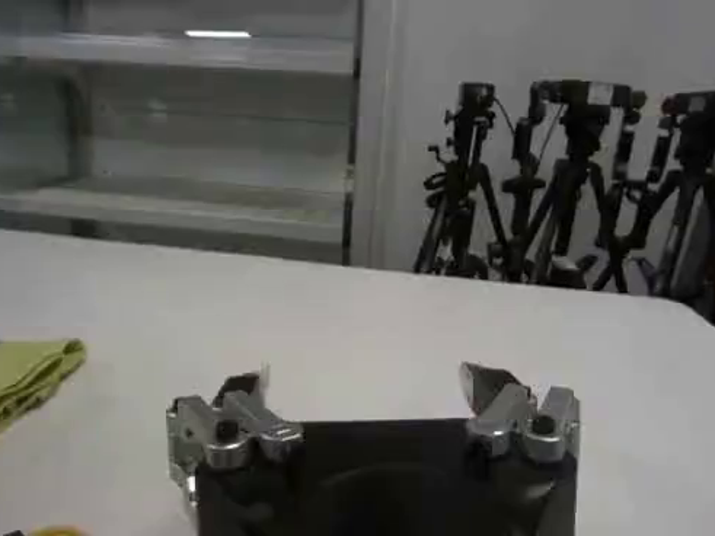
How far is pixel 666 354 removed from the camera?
451mm

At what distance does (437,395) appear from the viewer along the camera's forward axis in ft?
1.198

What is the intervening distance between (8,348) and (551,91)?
111.1cm

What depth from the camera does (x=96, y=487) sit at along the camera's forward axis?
0.259 meters

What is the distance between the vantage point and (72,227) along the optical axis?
1.532 meters

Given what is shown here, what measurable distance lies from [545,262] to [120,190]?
1148mm

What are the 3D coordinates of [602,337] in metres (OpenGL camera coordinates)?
(0.247, -0.070, -0.482)

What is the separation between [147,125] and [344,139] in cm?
61.0

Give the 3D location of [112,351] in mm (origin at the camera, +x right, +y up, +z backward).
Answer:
(-203, -69, -397)

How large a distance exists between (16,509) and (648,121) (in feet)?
5.653

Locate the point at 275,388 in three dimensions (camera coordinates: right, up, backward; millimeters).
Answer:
(-61, -90, -362)

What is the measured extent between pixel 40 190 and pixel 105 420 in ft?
4.123

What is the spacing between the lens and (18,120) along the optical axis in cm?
127.5

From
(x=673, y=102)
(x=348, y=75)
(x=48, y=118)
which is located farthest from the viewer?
(x=48, y=118)

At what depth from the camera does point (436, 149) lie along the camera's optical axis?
1215 millimetres

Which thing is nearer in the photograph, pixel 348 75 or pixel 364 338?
pixel 364 338

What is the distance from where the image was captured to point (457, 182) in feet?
3.570

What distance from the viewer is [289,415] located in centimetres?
33.0

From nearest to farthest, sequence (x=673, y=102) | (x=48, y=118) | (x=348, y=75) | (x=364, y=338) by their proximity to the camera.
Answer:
(x=364, y=338), (x=348, y=75), (x=673, y=102), (x=48, y=118)

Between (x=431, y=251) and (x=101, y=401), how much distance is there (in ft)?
3.010

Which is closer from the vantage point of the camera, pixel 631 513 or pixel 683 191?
pixel 631 513

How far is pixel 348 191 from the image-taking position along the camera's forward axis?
963 millimetres

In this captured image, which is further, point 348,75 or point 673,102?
point 673,102
